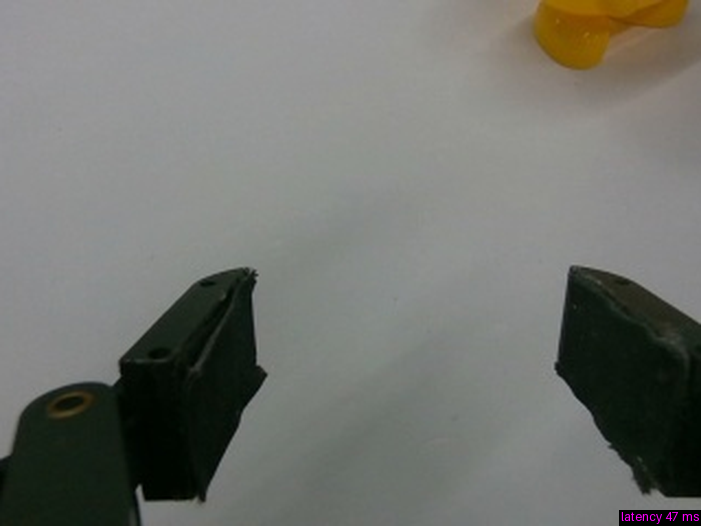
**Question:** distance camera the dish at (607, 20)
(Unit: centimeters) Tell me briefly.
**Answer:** The depth is 22cm.

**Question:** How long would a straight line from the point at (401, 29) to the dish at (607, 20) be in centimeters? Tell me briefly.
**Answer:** It's about 11cm.

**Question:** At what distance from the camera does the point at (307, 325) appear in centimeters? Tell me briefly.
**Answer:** Somewhere near 18cm.

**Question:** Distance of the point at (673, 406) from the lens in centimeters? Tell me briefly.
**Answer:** Roughly 7cm from the viewpoint.

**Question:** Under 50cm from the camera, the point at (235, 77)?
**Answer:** yes

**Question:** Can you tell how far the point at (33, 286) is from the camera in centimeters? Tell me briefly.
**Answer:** Roughly 19cm from the viewpoint.

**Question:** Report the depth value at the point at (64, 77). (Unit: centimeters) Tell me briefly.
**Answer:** It's about 26cm away.

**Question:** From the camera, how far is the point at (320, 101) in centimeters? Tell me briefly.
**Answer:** It's 24cm away.

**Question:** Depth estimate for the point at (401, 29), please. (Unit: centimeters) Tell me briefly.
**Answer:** Around 27cm.

